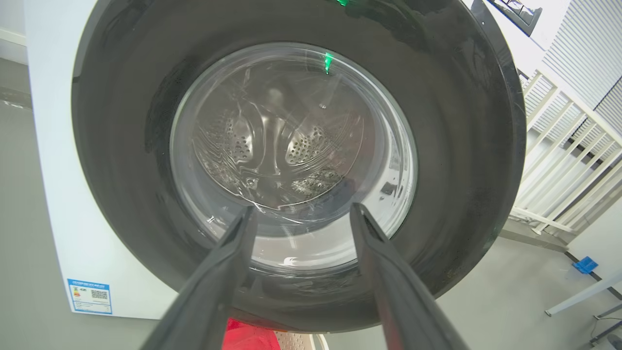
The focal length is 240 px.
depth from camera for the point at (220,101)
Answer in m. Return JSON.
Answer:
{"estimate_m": 0.287}
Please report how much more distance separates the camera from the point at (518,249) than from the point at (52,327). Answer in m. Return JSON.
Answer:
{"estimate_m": 1.048}
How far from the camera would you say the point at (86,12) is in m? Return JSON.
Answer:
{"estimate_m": 0.196}
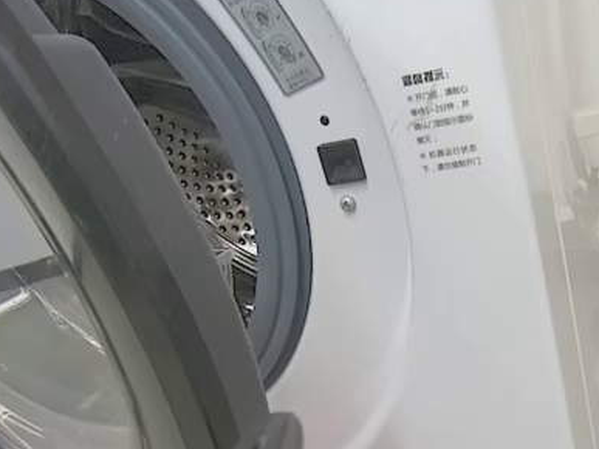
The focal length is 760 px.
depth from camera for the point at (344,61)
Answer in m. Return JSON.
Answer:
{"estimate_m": 0.354}
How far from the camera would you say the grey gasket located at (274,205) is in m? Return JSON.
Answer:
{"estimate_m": 0.404}
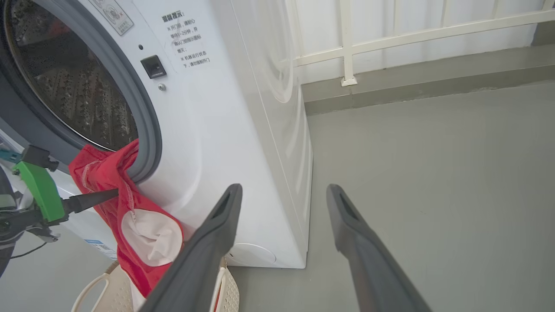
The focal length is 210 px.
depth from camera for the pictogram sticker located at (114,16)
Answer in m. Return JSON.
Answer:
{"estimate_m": 0.194}
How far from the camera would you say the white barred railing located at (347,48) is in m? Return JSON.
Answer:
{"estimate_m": 0.810}
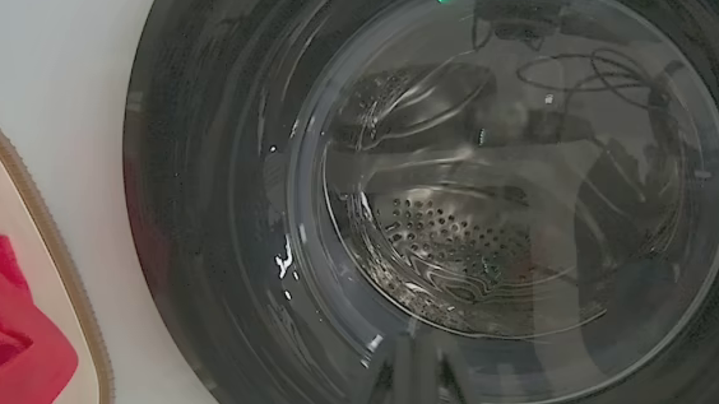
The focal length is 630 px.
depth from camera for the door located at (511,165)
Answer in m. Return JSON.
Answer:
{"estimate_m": 0.412}
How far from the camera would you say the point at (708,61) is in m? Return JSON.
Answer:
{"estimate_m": 0.337}
